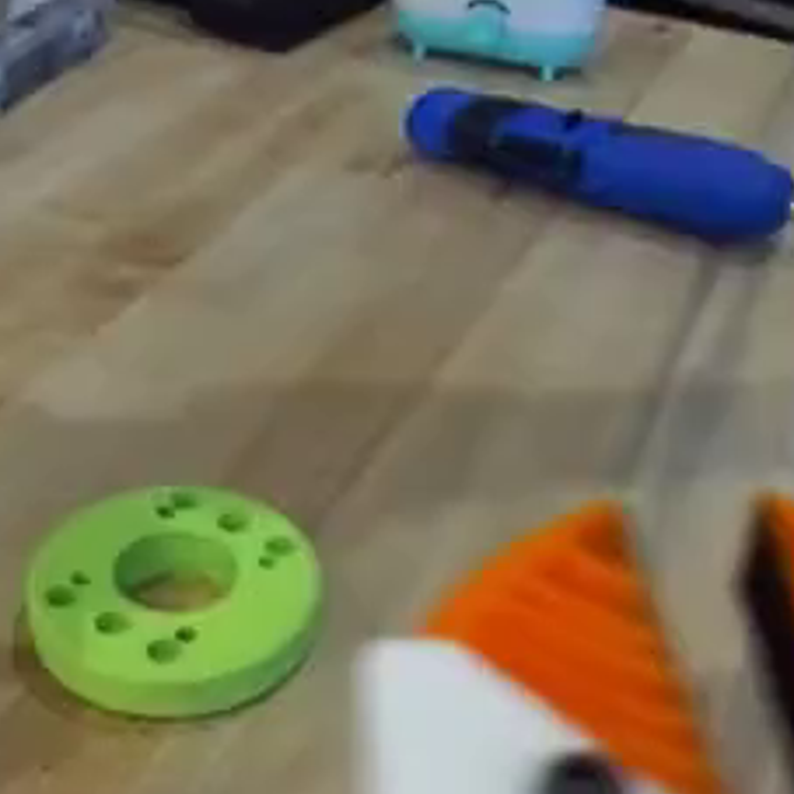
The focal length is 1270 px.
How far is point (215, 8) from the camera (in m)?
0.81
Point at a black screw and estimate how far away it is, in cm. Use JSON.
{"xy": [582, 788], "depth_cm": 11.3}
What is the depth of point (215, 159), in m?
0.67
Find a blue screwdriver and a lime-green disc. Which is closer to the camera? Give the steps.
Blue screwdriver: at (704, 187), depth ≈ 62.3 cm
Lime-green disc: at (176, 571), depth ≈ 41.0 cm
Compare the depths: 41.0 < 62.3
Answer: lime-green disc
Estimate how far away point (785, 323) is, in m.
0.58
